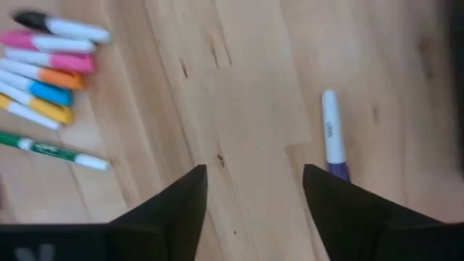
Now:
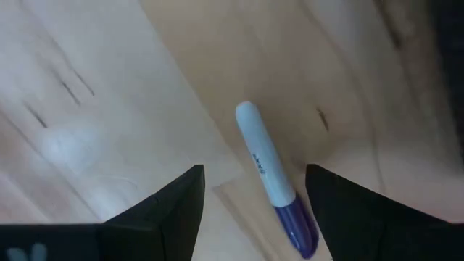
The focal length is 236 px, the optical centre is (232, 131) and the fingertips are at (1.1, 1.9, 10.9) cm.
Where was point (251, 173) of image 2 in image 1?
[317, 140]
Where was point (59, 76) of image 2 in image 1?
[212, 44]
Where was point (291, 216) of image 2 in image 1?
[340, 172]
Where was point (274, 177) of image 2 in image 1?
[336, 141]
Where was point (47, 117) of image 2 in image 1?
[191, 72]
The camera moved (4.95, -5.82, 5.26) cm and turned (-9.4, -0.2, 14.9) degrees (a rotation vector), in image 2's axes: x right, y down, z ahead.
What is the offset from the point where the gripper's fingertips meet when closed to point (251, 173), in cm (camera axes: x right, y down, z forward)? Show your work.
Same point in image 1: (317, 140)
Lens distortion: small
Corrected for the turn = (317, 140) rotated by (9.4, 0.2, -14.9) degrees = (314, 79)
Parallax in y = 79 - 173 = -94 px
Pixels from centre = 79 - 131 = -52 px
Depth = (focal length * move down - pixels from centre * move ahead) / parallax = (236 * (-5.82) - (-52) * 5.26) / (-94) = (-1373.52 - (-273.52)) / (-94) = -1100 / (-94) = 11.7 cm
Right of the camera = (x - centre x) * depth / focal length = (251 - 232) * 11.7 / 236 = 0.9 cm
Down from the camera = (y - centre y) * depth / focal length = (173 - 131) * 11.7 / 236 = 2.1 cm
From the fingertips = (right, down, depth) - fingertips = (0.9, 2.1, 11.7) - (1.1, 1.9, 10.9) = (-0.2, 0.2, 0.8) cm
Between the fingers? maybe
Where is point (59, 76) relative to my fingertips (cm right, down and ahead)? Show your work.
Same point in image 1: (212, 44)
Lens distortion: small
Corrected for the turn = (212, 44) rotated by (9.4, 0.2, -14.9) degrees = (183, 6)
Parallax in x = 183 - 59 = 124 px
Pixels from centre = 183 - 232 = -49 px
Depth = (focal length * move right - pixels from centre * move ahead) / parallax = (236 * 4.95 - (-49) * 5.26) / 124 = (1168.2 - (-257.74)) / 124 = 1425.94 / 124 = 11.5 cm
Right of the camera ~ -8.6 cm
Down from the camera ~ -2.7 cm
From the fingertips = (right, down, depth) - fingertips = (-8.6, -2.7, 11.5) - (1.1, 1.9, 10.9) = (-9.7, -4.6, 0.6) cm
Between the fingers? no
